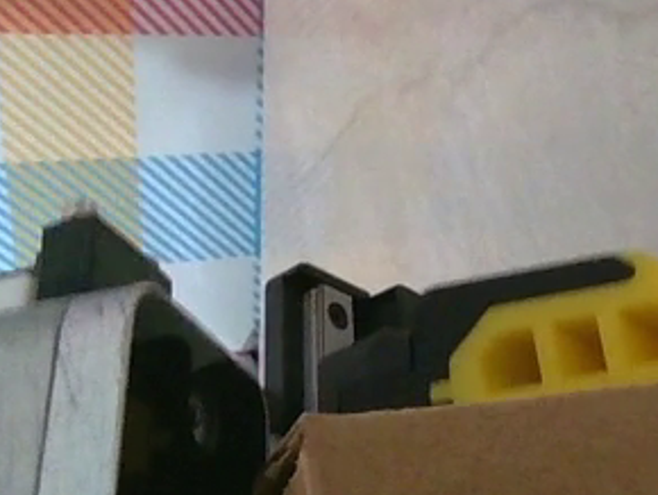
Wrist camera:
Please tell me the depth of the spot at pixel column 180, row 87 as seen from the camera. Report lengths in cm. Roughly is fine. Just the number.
66
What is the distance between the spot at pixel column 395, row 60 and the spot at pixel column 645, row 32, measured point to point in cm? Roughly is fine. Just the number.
17
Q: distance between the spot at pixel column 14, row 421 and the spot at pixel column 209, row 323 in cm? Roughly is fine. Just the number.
63
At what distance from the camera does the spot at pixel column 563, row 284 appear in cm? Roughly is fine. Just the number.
15
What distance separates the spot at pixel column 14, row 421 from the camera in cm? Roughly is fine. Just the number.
11
